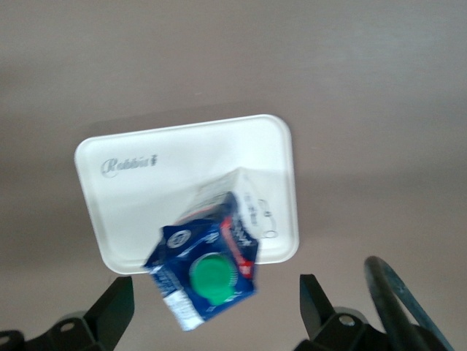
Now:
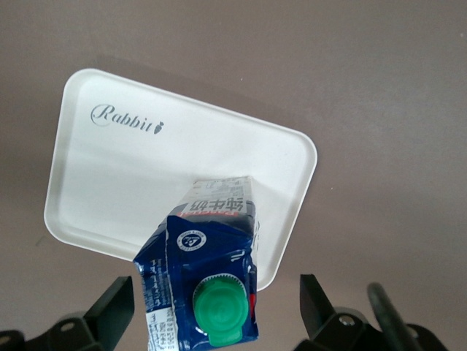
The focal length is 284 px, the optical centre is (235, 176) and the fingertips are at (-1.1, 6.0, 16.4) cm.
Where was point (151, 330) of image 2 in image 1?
[173, 308]
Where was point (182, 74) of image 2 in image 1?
[152, 112]
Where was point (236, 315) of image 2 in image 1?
[226, 279]
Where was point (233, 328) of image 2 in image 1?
[226, 289]
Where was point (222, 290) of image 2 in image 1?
[208, 265]
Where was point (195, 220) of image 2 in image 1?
[183, 223]
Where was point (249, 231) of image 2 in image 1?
[219, 217]
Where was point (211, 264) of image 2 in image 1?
[195, 250]
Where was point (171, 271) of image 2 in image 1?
[170, 264]
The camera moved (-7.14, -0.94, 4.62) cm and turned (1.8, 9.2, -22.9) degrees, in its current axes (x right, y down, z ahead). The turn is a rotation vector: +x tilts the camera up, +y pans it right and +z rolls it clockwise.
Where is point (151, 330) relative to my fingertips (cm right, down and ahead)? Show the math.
Same point in image 1: (173, 308)
Lens distortion: small
Without the rotation = (173, 308) rotated by (-1.8, -9.2, 22.9) degrees = (70, 281)
Disparity in x = 70 - 151 = -81 px
Pixels from centre = 70 - 235 = -165 px
Depth = (focal length * move right - pixels from centre * move ahead) / disparity = (284 * (-7.14) - (-165) * 4.62) / (-81) = (-2027.76 - (-762.3)) / (-81) = -1265.46 / (-81) = 15.6 cm
Right of the camera = (x - centre x) * depth / focal length = (151 - 235) * 15.6 / 284 = -4.6 cm
Down from the camera = (y - centre y) * depth / focal length = (330 - 176) * 15.6 / 284 = 8.5 cm
From the fingertips = (right, down, depth) - fingertips = (-4.6, 8.5, 15.6) - (-1.1, 6.0, 16.4) = (-3.5, 2.5, -0.8) cm
Would closing now pinch that exact spot? no
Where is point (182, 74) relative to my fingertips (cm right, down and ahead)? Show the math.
Same point in image 1: (152, 112)
Lens distortion: small
Without the rotation = (152, 112) rotated by (-1.8, -9.2, 22.9) degrees = (134, 80)
Disparity in x = 134 - 182 = -48 px
Pixels from centre = 134 - 235 = -101 px
Depth = (focal length * move right - pixels from centre * move ahead) / disparity = (284 * (-7.14) - (-101) * 4.62) / (-48) = (-2027.76 - (-466.62)) / (-48) = -1561.14 / (-48) = 32.5 cm
Right of the camera = (x - centre x) * depth / focal length = (182 - 235) * 32.5 / 284 = -6.1 cm
Down from the camera = (y - centre y) * depth / focal length = (74 - 176) * 32.5 / 284 = -11.7 cm
From the fingertips = (right, down, depth) - fingertips = (-6.1, -11.7, 32.5) - (-1.1, 6.0, 16.4) = (-5.0, -17.7, 16.1) cm
Would closing now pinch that exact spot? no
